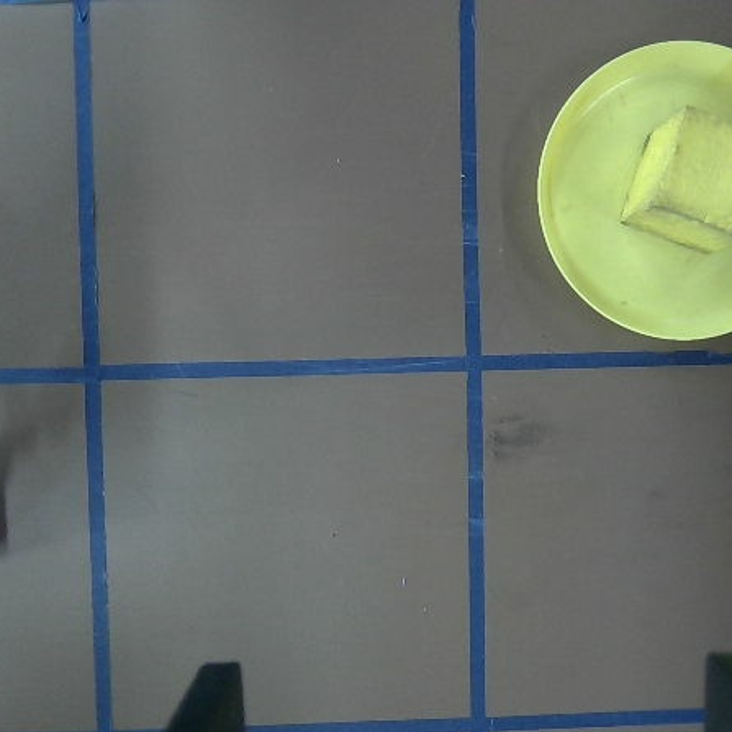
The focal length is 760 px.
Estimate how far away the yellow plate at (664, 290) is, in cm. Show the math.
True span ≈ 18.4 cm
Opposite edges: (654, 44), (712, 335)
Span in the image = √((712 − 654)² + (335 − 44)²) = 297 px
Distance from the camera = focal length × true span ÷ span in the image = 760 × 18.4 ÷ 297 = 47.1 cm
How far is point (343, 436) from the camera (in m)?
0.487
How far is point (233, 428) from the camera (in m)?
0.485
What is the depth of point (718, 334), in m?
0.471
